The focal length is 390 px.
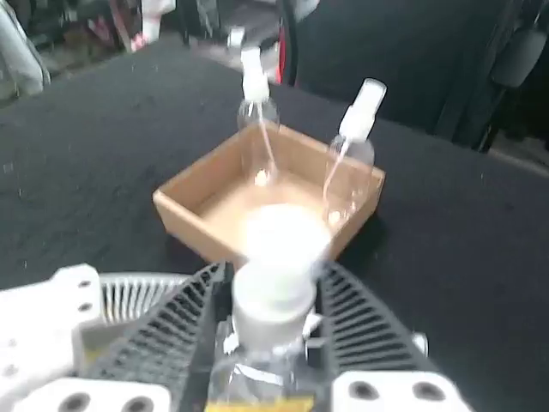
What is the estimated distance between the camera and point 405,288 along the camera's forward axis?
1.106 ft

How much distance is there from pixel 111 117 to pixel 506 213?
0.488 meters

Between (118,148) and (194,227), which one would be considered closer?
(194,227)

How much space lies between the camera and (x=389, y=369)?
0.083m

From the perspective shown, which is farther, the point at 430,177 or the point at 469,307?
the point at 430,177

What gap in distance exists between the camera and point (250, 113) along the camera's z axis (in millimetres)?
416

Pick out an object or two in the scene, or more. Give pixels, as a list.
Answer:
- box (202,219)

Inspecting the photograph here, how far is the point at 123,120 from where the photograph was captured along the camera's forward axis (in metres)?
0.517

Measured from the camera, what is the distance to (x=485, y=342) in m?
0.307

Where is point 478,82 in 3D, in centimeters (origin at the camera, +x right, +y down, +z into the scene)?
(30.7, -19.2, 60.4)

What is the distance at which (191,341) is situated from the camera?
0.093m

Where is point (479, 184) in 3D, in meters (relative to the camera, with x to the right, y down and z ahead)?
(0.209, -0.023, 0.411)

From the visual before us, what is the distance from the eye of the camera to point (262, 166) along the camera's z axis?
437 mm

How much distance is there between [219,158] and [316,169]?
105 millimetres

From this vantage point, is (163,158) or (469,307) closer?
(469,307)

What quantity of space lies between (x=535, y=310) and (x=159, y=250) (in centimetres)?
33.9

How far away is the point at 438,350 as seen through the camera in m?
0.305

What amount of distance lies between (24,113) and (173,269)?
0.355 meters
